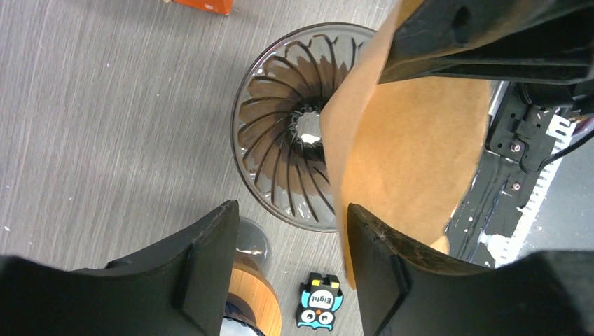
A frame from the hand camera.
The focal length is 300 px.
Q1. Using depth, how far is the brown paper coffee filter at (413, 140) from the spot at (383, 215), in cm?
A1. 3.9

Q2. Quick check: how far is the spot at (155, 291) from the spot at (45, 208), in cm?
A2. 37.6

Q3. What's the length of the vector from the spot at (259, 255) to the spot at (202, 141), in cm?
A3. 15.6

Q4. Can you tell me whether the spot at (259, 255) or the brown paper coffee filter at (413, 140) is closer to the camera?
A4. brown paper coffee filter at (413, 140)

